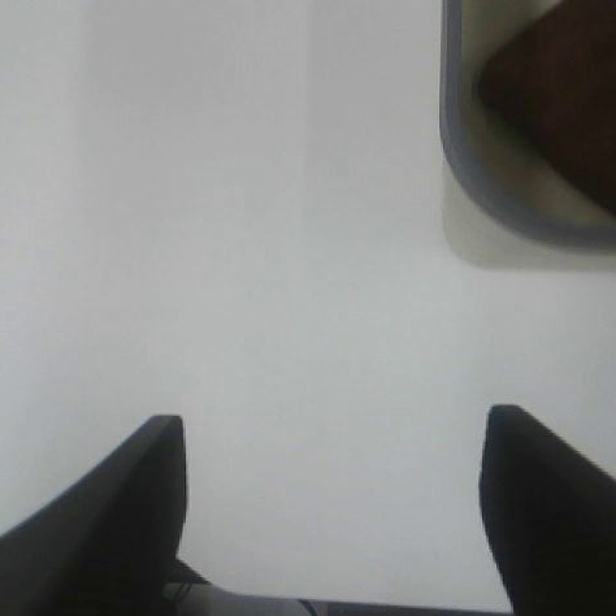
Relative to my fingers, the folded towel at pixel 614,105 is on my right.
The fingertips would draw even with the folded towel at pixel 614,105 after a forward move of 30 centimetres.
